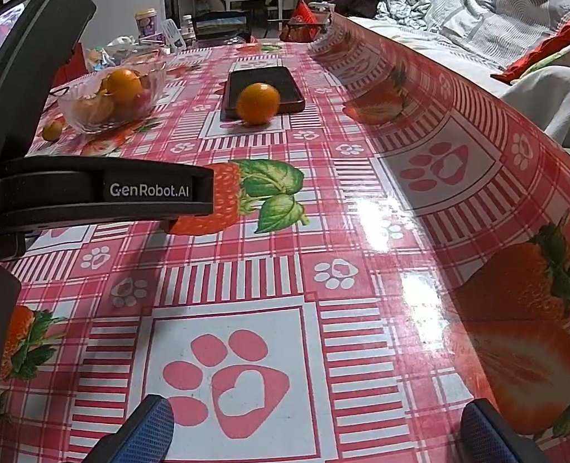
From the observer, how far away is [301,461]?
89mm

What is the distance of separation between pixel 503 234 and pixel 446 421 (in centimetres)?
9.0

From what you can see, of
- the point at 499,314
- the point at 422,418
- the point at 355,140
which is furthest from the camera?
the point at 355,140

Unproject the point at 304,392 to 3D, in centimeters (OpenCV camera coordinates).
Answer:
(0.6, 5.5, 10.8)

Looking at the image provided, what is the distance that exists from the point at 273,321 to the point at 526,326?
0.10m

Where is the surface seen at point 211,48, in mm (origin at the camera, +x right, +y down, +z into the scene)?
(-149, -370, 609)

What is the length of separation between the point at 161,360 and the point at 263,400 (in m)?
0.04

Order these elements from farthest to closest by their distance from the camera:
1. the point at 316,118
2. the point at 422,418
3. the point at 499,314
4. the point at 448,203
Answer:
the point at 316,118 → the point at 448,203 → the point at 499,314 → the point at 422,418

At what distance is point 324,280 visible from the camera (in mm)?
148

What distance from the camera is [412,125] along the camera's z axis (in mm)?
237

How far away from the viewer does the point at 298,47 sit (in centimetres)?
57.4

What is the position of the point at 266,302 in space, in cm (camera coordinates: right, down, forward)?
(-0.8, 2.9, 14.0)

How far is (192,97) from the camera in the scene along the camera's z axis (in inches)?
14.41

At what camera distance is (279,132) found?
27.0 cm

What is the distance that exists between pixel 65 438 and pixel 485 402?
0.500ft

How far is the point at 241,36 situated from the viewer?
87.8cm

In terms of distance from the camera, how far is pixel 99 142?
0.30 metres

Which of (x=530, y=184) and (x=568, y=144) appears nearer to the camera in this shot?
(x=530, y=184)

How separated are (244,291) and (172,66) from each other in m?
0.52

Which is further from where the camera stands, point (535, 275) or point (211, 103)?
point (211, 103)

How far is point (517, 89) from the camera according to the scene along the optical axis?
0.56 m

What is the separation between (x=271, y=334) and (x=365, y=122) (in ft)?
0.70

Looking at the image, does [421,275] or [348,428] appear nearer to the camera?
[348,428]
